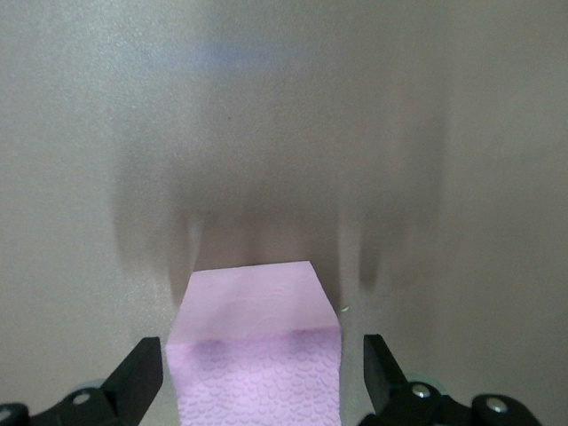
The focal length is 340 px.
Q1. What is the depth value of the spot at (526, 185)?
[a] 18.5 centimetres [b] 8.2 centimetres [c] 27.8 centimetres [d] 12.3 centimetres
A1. [a]

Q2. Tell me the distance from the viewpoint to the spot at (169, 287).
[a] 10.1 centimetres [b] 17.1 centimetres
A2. [b]

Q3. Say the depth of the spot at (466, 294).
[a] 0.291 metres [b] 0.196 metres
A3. [b]

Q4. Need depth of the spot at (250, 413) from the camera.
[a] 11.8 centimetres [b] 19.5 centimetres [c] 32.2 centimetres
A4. [a]

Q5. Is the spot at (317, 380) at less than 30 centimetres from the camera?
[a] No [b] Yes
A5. [b]

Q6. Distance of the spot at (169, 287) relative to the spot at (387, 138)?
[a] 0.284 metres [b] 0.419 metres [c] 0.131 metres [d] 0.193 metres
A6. [c]

